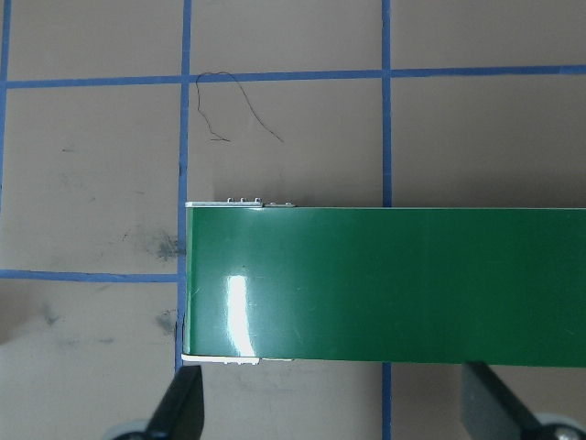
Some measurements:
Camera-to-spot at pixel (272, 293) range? 16.7 inches
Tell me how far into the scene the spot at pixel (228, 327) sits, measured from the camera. 16.7 inches
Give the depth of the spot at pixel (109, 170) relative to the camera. 20.5 inches
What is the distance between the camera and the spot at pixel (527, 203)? 18.8 inches
